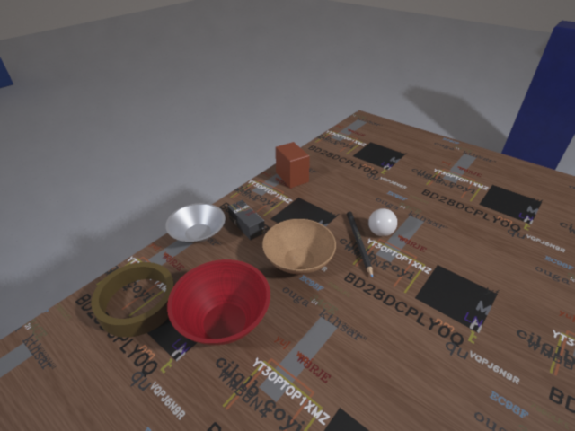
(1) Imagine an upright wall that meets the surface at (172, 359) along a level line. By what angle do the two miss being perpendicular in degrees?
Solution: 0°.
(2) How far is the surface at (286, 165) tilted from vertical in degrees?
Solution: 0°.
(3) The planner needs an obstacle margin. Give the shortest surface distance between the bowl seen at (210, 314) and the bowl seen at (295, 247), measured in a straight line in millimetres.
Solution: 35 millimetres.
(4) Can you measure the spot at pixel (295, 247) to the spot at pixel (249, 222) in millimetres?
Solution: 74 millimetres.
